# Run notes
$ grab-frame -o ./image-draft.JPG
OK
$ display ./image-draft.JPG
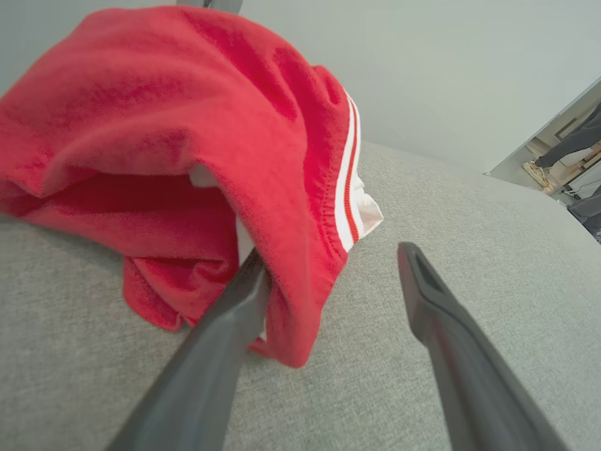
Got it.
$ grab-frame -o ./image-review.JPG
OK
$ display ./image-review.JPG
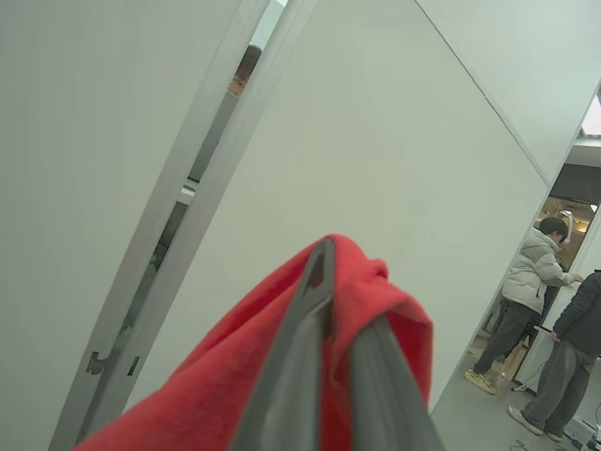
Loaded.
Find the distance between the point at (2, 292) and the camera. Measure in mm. 384
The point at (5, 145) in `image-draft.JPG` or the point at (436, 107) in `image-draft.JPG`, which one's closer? point at (5, 145) in `image-draft.JPG`
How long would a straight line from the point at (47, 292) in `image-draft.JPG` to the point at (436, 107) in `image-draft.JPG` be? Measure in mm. 768
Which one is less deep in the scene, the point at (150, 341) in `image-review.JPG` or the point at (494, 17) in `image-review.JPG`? point at (150, 341) in `image-review.JPG`
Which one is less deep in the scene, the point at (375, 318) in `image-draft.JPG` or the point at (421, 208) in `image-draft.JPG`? point at (375, 318) in `image-draft.JPG`
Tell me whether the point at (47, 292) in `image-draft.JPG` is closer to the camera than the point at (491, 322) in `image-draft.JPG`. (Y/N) Y
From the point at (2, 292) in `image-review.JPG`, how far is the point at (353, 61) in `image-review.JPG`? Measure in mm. 584
